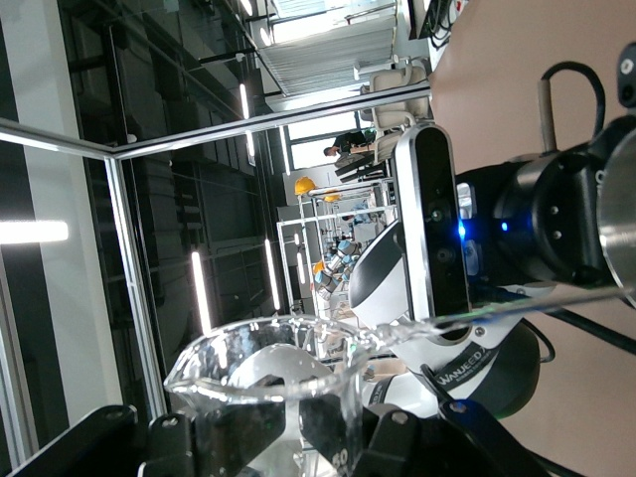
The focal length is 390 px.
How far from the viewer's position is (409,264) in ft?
0.654

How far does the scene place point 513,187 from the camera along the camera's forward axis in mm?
211

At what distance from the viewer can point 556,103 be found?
1.650ft

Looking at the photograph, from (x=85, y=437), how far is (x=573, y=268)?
0.709 feet

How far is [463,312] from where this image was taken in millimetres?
193

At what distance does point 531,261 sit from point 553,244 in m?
0.016

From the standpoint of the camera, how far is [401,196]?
0.199m

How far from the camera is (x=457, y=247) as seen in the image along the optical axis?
192 mm

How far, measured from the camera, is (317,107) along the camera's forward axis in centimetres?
130.1

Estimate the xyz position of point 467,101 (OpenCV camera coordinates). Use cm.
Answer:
(33.9, -31.8, 87.9)

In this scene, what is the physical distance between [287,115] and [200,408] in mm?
1291

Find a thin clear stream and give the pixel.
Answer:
[496,316]

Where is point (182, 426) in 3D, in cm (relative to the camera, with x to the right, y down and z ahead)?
(-4.0, 5.4, 11.0)

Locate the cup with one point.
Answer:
(283, 384)

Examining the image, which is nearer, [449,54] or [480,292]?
[480,292]

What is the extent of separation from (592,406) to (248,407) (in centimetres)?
61.2

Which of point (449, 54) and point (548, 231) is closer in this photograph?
point (548, 231)

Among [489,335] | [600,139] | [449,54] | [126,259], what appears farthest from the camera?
[126,259]

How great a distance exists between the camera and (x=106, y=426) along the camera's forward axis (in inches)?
4.25
